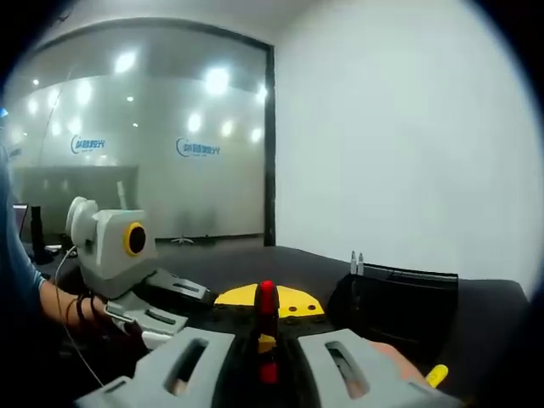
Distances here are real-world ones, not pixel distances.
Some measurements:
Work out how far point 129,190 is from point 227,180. Approximately 0.524 m
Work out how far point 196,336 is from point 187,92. Approximately 1.097 m
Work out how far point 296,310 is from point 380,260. Approximately 0.612 m
